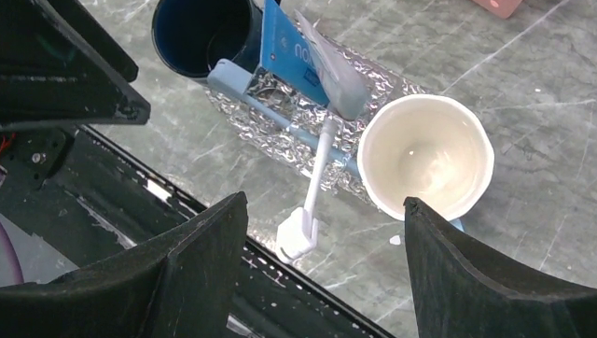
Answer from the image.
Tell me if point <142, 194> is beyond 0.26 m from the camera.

yes

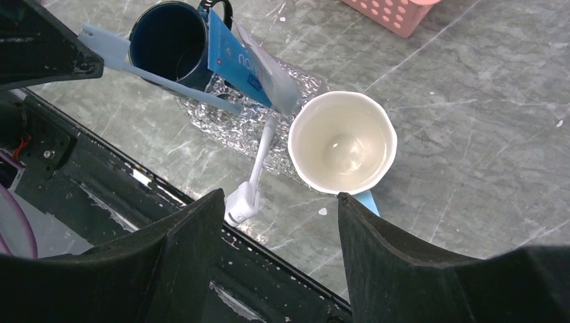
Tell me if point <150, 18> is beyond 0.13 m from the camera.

yes

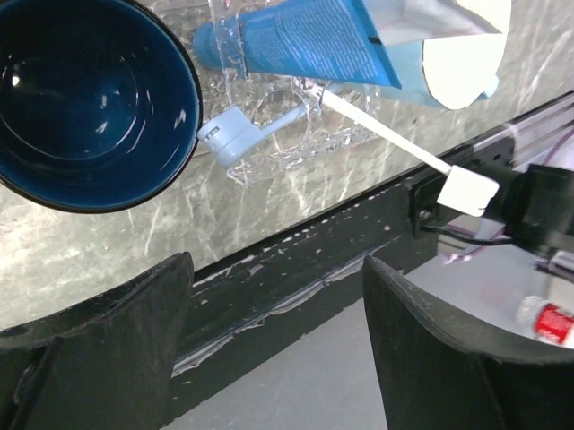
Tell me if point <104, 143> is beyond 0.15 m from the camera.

yes

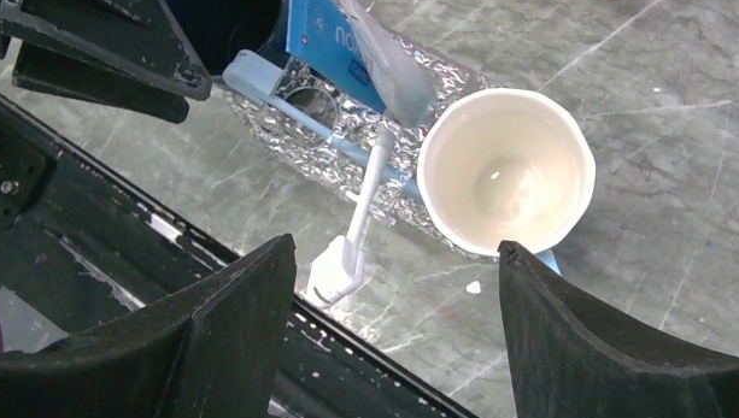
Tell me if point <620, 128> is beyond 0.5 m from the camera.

no

